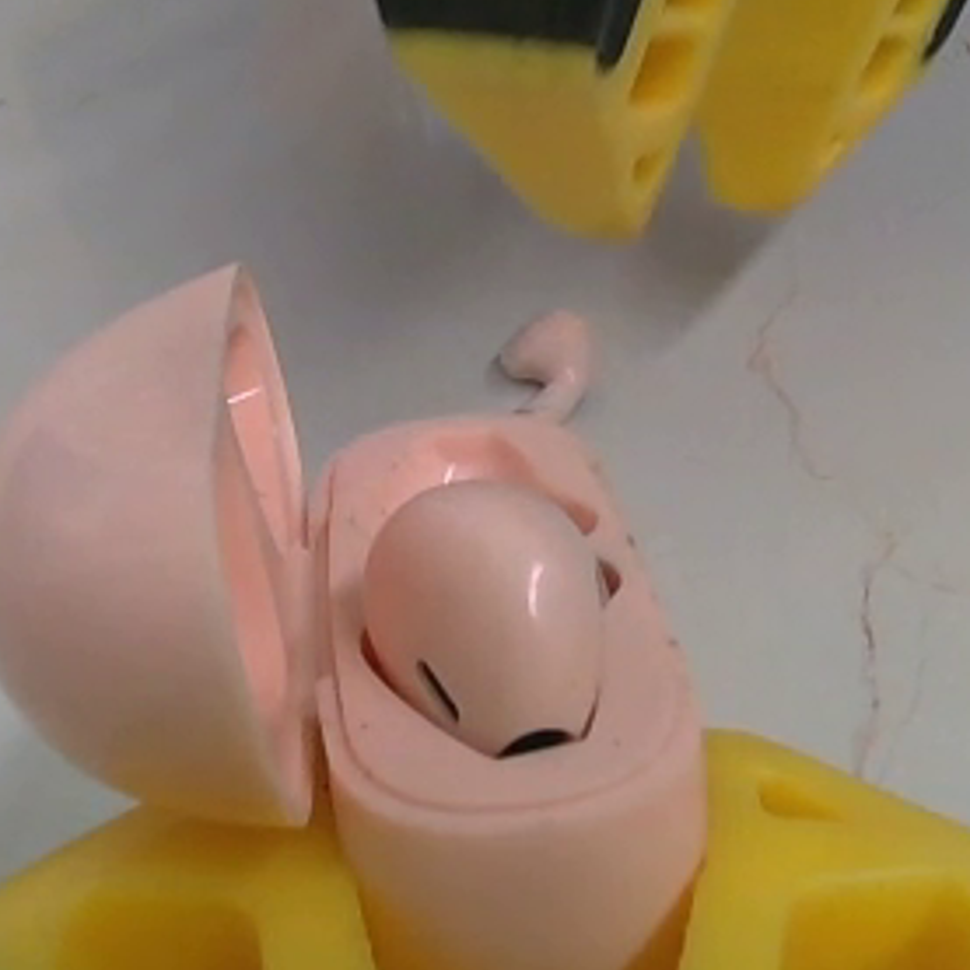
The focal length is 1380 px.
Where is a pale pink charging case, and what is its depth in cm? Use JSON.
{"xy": [155, 590], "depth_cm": 6.3}
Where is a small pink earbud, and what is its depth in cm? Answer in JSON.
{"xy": [485, 586], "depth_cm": 7.0}
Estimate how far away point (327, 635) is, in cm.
7.6
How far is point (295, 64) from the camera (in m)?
0.347
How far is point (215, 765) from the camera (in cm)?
6.5
